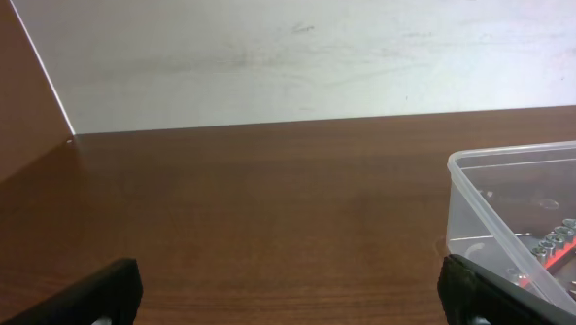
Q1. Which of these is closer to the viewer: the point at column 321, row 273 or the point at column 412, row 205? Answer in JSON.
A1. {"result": "point at column 321, row 273"}

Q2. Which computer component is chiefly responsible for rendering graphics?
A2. The graphics processing unit (GPU)

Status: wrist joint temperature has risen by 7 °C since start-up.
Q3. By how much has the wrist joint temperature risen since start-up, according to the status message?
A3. The wrist joint temperature has risen by 7 °C since start-up.

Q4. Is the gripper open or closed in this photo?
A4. The gripper is open, with its two dark fingers set well apart.

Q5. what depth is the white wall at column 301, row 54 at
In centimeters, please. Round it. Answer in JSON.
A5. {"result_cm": 56}

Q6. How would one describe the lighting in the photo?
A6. Even and adequately bright

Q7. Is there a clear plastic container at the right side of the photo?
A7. Yes, a clear plastic container is partly visible at the right side.

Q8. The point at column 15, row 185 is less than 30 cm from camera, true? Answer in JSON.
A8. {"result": false}

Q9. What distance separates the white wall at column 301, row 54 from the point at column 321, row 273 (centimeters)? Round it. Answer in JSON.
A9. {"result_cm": 40}

